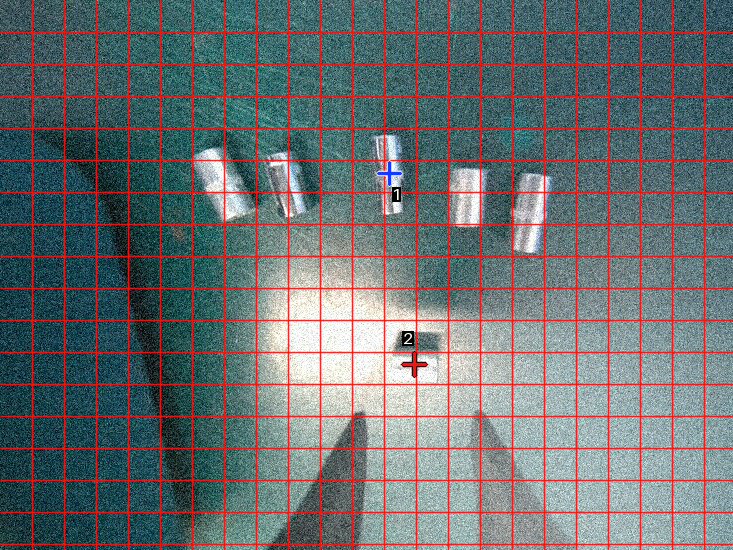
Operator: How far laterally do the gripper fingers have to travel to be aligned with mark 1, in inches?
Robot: Left 0.3 in.
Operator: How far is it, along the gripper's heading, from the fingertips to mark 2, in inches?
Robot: 1.3 in.
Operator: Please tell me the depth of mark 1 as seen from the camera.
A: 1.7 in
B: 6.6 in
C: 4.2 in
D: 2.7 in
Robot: C
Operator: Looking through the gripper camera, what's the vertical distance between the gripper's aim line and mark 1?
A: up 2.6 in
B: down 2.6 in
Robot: A
